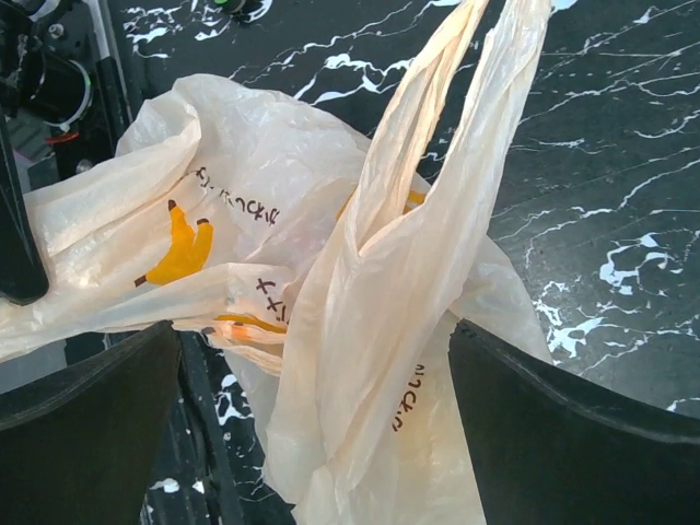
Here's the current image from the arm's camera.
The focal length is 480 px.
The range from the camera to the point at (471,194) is 159 millimetres.
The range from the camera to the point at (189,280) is 227 millimetres.
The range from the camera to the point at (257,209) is 249 millimetres.
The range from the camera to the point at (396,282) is 163 millimetres.
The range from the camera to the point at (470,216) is 160 millimetres.
